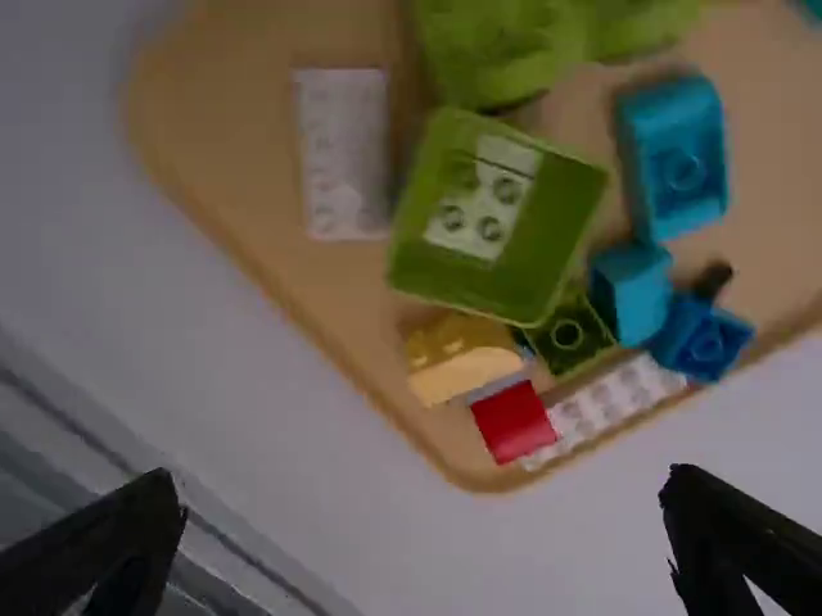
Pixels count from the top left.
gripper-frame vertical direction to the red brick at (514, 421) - Down.
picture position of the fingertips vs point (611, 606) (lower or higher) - Higher.
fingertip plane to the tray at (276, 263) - 13.4 centimetres.
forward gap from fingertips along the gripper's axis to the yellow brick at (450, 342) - 11.8 centimetres.
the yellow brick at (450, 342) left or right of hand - Right.
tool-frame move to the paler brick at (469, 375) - Right 2.0 centimetres, down 4.7 centimetres, forward 11.3 centimetres.
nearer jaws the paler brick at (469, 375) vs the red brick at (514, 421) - The paler brick.
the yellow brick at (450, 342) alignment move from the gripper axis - Right 1.1 centimetres, down 3.3 centimetres.
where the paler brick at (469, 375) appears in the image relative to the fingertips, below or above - Above.
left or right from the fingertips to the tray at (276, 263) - Left.
